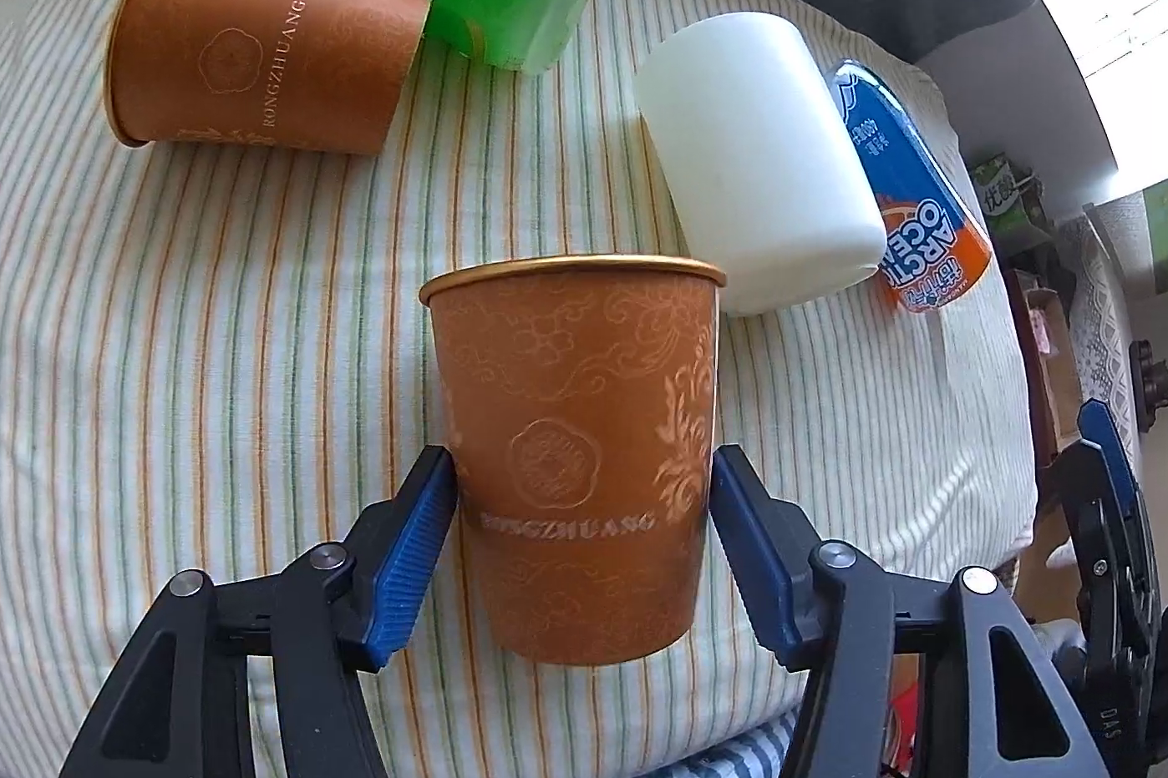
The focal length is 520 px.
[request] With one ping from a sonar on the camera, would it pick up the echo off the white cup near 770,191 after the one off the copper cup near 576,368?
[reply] yes
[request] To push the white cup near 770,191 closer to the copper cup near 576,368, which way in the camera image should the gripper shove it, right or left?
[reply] left
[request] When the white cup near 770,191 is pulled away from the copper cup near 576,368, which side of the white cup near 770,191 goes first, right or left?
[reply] right
